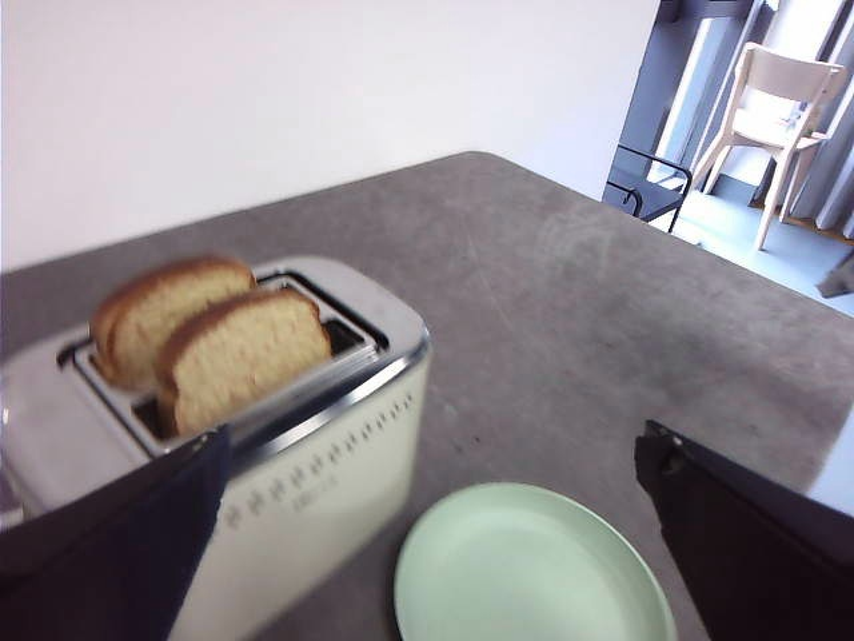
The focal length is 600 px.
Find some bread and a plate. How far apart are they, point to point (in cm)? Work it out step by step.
Bread: pixel (135, 321), depth ≈ 35.3 cm
Plate: pixel (502, 561), depth ≈ 48.2 cm
Difference across the image ≈ 29.6 cm
Depth difference = 48.2 − 35.3 = 12.9 cm
Total distance = √(difference across the image² + depth difference²) = √(29.6² + 12.9²) = 32.3 cm
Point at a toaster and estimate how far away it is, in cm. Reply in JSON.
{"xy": [324, 448], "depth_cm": 35.8}
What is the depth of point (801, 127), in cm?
289.0
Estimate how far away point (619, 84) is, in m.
1.62
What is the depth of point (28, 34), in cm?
62.4
